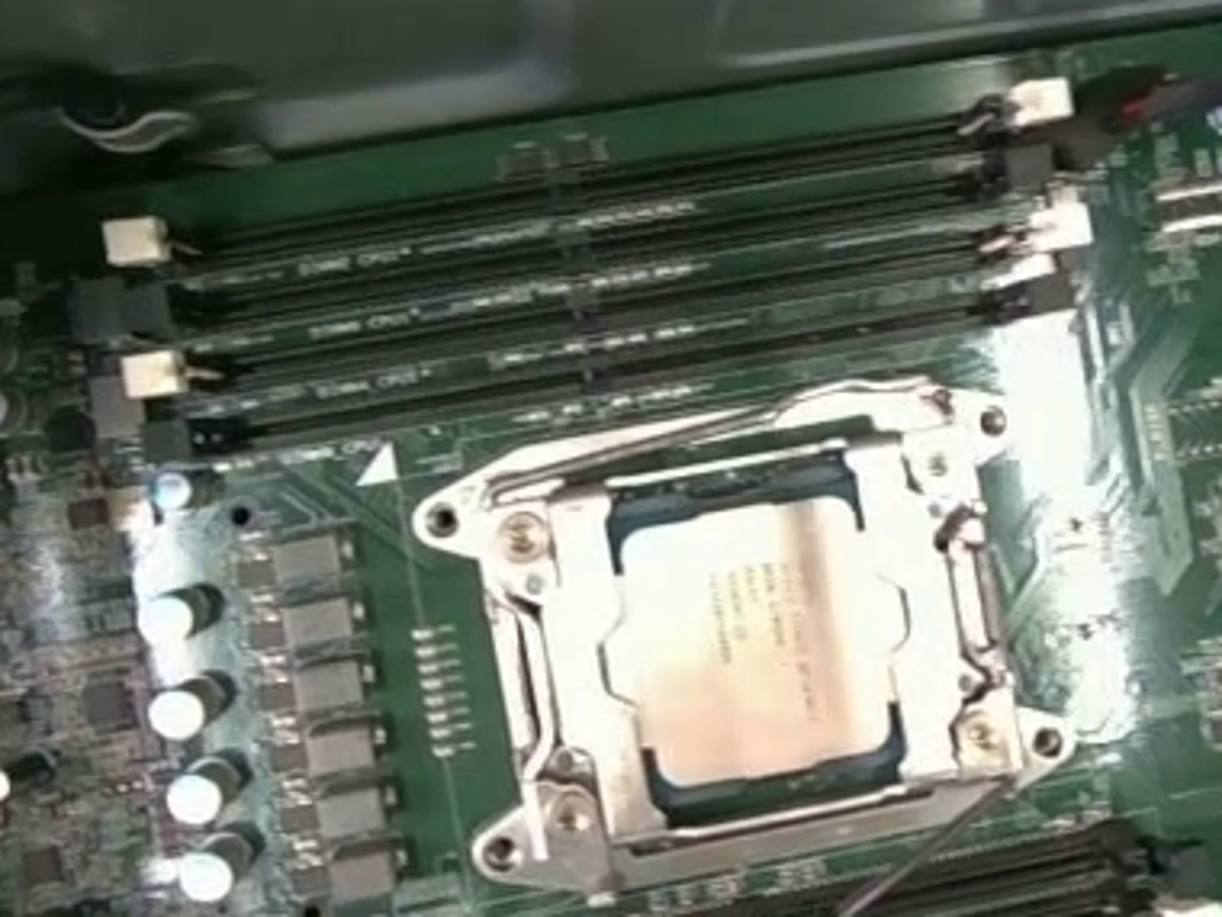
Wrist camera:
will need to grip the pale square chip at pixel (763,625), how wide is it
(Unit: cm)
4.9 cm.
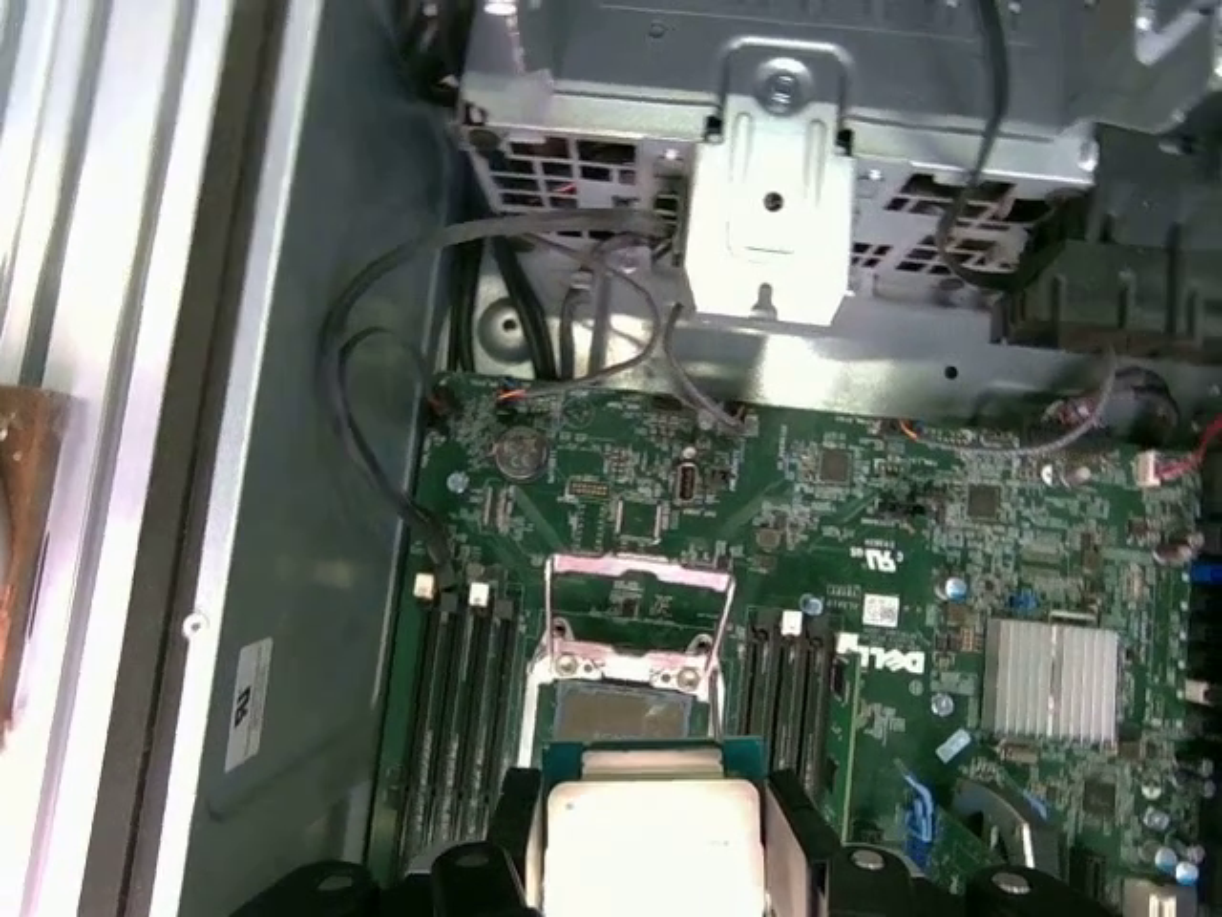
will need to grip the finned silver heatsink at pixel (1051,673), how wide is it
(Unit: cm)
4.6 cm.
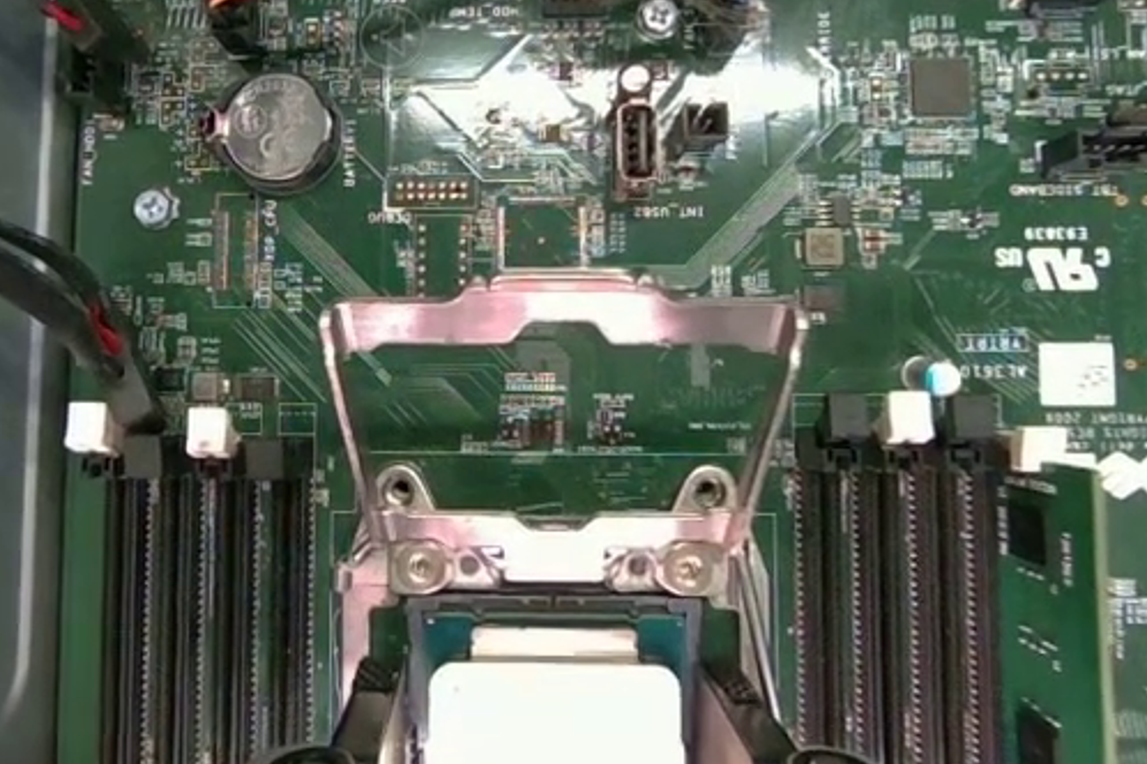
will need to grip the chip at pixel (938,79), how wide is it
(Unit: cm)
1.1 cm.
